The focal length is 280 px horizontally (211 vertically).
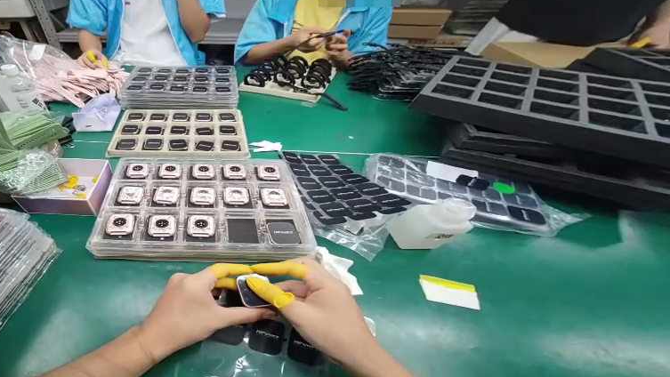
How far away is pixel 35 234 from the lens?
0.746 feet

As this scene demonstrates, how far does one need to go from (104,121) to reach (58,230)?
0.37 metres

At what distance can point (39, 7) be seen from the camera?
41.34 inches

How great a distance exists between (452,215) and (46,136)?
24.39 inches

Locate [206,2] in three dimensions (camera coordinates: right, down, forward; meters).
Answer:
(-0.389, -0.839, 0.897)

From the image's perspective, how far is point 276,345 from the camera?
0.33 meters

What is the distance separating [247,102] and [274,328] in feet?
2.26

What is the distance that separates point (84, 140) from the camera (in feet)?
1.55

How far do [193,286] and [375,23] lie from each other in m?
1.22

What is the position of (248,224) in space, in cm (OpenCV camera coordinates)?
(-10.9, 6.9, 39.8)

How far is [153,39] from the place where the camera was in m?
0.87

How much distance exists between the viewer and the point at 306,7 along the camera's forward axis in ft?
3.21

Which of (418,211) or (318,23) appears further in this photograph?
(318,23)

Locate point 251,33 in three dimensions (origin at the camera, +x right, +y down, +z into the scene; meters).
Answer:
(-0.263, -0.722, 1.002)

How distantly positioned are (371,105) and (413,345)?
2.386 ft

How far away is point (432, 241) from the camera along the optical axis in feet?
1.62

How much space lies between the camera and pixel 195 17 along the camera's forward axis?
0.88m

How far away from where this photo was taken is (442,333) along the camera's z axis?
1.431ft

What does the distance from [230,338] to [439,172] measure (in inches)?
20.25
